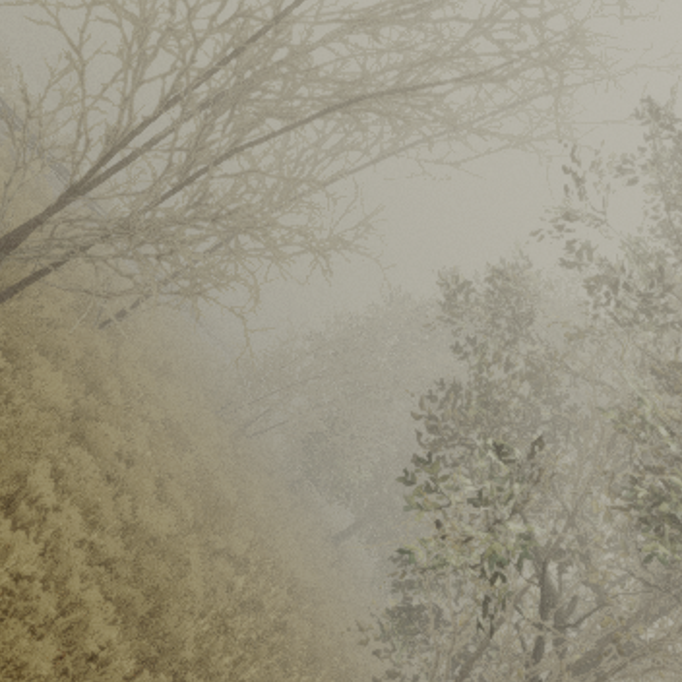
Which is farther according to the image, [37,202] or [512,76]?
[37,202]

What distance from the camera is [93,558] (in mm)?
7974

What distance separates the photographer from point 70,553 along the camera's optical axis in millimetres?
7213

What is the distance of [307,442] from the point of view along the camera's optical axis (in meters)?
27.0

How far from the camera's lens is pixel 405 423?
25875 mm

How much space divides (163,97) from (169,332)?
16751 millimetres

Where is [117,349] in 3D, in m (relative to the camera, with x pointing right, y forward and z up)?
(-5.41, 15.45, -0.10)

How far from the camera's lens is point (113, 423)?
10950 millimetres

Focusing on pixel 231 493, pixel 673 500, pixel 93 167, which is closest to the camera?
pixel 673 500

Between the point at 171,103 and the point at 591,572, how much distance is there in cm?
920

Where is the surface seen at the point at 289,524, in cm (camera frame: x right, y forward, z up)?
(-168, 2212, -595)

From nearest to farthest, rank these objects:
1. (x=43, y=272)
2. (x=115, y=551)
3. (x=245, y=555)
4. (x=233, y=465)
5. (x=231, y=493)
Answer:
1. (x=115, y=551)
2. (x=43, y=272)
3. (x=245, y=555)
4. (x=231, y=493)
5. (x=233, y=465)

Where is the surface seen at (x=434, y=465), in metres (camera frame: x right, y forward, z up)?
(1.35, 9.13, -1.70)

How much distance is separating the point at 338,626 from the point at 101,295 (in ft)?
41.9

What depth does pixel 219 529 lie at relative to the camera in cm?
1321

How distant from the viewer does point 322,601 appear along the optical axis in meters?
18.4

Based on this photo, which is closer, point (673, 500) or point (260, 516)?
point (673, 500)

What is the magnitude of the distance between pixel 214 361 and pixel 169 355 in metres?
13.1

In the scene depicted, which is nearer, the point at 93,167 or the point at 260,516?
the point at 93,167

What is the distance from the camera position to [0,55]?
991 inches

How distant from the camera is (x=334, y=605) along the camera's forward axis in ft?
65.1

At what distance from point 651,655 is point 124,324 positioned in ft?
44.6

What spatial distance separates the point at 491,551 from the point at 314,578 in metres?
12.7
